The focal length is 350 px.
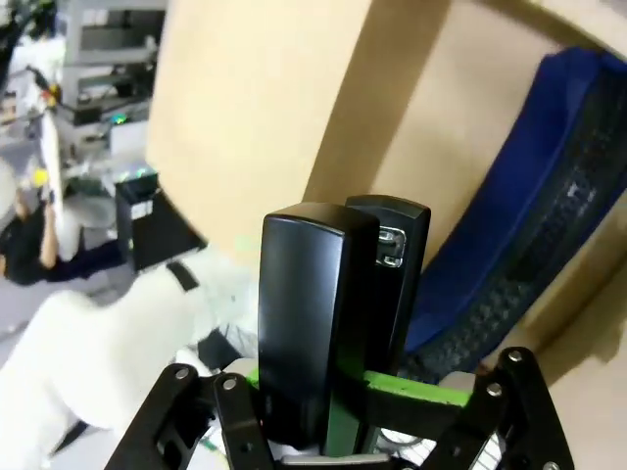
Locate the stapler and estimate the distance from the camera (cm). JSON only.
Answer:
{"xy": [332, 314], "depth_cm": 8.9}

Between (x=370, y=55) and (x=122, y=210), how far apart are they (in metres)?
1.886

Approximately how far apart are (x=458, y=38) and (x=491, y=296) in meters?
0.164

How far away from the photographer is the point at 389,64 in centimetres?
18.9

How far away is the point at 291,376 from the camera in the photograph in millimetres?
98

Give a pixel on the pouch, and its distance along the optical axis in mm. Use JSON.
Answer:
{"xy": [524, 260], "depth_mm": 131}

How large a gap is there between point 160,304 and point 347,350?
0.360m

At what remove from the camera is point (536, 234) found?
12.5 centimetres

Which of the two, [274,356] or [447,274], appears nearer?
[274,356]

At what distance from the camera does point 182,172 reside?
0.287 metres

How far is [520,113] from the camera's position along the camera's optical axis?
0.175m

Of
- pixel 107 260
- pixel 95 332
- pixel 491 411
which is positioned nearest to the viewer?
pixel 491 411

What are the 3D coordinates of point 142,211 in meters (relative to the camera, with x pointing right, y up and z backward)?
(-0.878, 0.159, -1.694)

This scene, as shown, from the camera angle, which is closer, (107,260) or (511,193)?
(511,193)

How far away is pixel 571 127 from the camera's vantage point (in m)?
0.110

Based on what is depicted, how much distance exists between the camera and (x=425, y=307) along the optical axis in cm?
19.9

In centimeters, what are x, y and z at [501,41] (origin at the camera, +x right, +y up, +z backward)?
(11.6, 12.4, -17.7)

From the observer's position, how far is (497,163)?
18.6 cm

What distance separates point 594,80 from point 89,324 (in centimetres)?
45.9
